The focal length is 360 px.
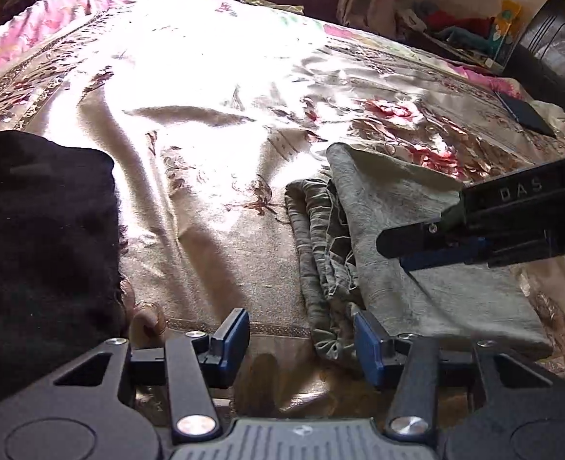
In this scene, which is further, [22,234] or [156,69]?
[156,69]

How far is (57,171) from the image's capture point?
225mm

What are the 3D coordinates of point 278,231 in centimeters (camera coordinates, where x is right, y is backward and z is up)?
(-0.3, -28.9, -0.1)

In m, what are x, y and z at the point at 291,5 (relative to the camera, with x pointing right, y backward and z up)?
(0.037, -1.852, 1.324)

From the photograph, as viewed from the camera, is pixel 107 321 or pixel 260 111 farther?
pixel 260 111

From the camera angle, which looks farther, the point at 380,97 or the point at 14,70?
the point at 380,97

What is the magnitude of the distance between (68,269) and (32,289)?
1.01 inches

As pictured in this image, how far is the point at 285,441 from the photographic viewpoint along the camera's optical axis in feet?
0.185

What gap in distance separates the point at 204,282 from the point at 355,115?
37.9 cm

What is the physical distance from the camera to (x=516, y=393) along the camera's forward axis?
0.060 metres

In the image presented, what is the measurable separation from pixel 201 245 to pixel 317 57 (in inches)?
23.31

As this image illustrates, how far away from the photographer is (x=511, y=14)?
139.8cm

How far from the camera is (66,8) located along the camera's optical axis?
70.9cm

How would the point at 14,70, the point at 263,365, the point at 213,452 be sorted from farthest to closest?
the point at 14,70, the point at 263,365, the point at 213,452

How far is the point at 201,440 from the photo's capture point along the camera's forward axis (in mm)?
58

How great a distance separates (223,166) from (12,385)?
255mm

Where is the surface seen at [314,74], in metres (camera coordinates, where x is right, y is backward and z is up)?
(0.055, -0.616, 0.281)

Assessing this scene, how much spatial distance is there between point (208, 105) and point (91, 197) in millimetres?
225

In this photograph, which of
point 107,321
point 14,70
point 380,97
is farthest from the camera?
point 380,97

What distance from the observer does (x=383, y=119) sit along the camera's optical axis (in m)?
0.533

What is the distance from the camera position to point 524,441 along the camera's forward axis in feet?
0.150

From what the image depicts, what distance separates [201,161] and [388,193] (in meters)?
0.174

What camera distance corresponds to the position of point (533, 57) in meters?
1.255
